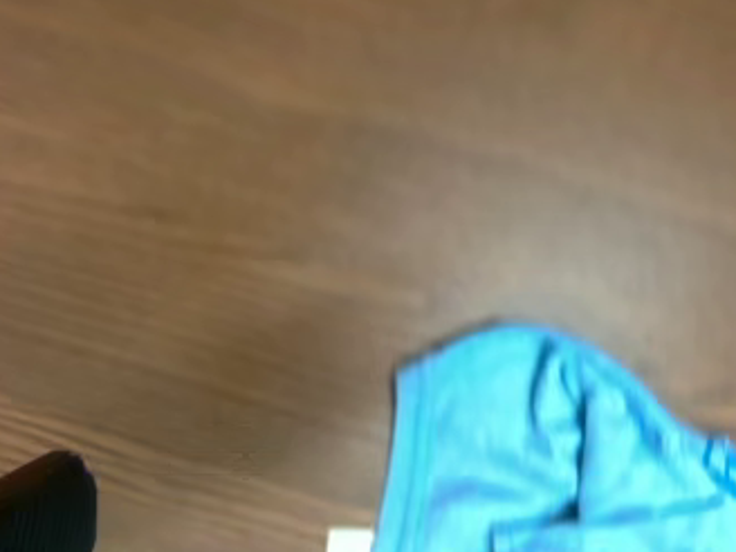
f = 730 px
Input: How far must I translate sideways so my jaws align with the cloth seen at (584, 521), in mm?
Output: 77 mm right.
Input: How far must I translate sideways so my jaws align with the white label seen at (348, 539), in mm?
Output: 51 mm left.
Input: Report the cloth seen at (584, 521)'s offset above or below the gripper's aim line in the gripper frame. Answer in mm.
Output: 245 mm down.
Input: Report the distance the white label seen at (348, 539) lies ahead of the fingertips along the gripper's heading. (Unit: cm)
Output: 20.7 cm.
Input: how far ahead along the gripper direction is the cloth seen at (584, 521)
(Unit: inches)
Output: 8.6 in.
